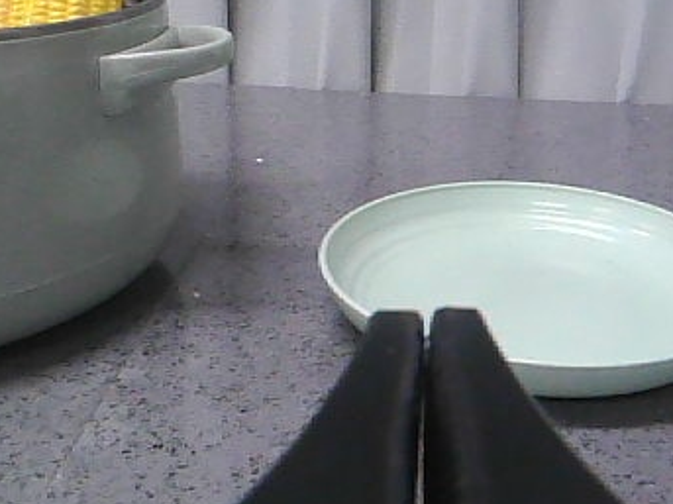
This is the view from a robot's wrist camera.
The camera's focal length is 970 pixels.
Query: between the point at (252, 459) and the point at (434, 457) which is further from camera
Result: the point at (252, 459)
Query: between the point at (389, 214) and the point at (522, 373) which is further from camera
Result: the point at (389, 214)
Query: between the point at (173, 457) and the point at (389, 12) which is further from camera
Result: the point at (389, 12)
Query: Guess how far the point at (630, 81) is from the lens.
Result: roughly 81.6 cm
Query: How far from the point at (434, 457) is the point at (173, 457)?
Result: roughly 27.4 cm
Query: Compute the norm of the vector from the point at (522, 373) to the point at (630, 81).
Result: roughly 52.7 cm
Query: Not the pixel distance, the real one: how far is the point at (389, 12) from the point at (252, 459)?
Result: roughly 55.2 cm
